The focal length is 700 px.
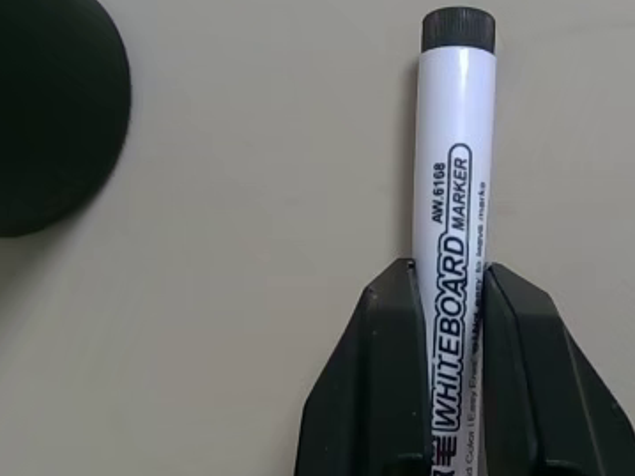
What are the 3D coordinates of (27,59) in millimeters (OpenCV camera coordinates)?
(-52, -32, 132)

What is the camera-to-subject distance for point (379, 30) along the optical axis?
14.3 cm

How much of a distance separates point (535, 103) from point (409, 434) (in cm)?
7.7

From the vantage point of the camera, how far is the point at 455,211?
4.63 inches

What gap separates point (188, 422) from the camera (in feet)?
0.488

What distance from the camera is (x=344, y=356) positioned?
0.097 meters

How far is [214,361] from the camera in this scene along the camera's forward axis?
0.484ft

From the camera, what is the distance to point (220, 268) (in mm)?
149

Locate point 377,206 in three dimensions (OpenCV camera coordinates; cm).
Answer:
(1.2, -0.6, 13.9)

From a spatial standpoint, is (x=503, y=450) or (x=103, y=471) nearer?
(x=503, y=450)

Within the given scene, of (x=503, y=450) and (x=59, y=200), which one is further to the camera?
(x=59, y=200)

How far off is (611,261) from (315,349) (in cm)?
5.9

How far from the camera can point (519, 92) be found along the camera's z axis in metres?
0.134

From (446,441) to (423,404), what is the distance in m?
0.035

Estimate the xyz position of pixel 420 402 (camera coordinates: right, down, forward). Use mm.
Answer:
(13, 20, 86)

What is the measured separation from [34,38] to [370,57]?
0.063 m

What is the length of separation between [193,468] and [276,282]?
1.67 inches

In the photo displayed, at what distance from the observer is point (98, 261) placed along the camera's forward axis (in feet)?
0.524

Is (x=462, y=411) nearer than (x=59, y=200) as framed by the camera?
Yes

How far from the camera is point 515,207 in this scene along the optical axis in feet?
0.432

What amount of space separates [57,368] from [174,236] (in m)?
0.041
